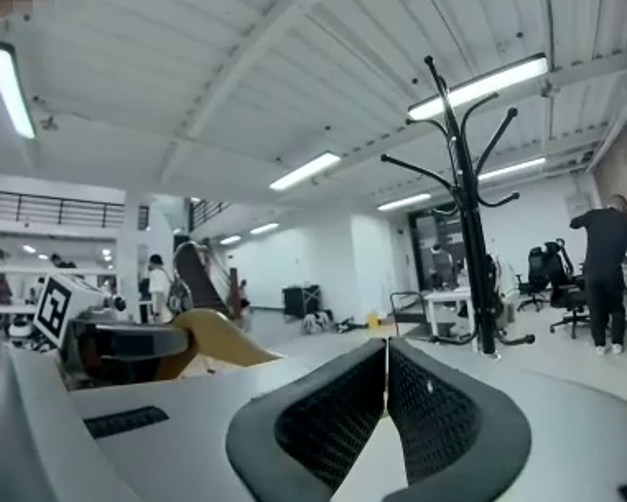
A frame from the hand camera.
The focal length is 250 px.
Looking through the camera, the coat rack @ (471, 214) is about 49cm away.
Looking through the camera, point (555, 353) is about 175cm away.
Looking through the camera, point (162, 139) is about 279cm away.
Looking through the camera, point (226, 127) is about 264cm away.
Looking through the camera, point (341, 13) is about 124cm away.
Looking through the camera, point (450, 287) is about 286cm away.
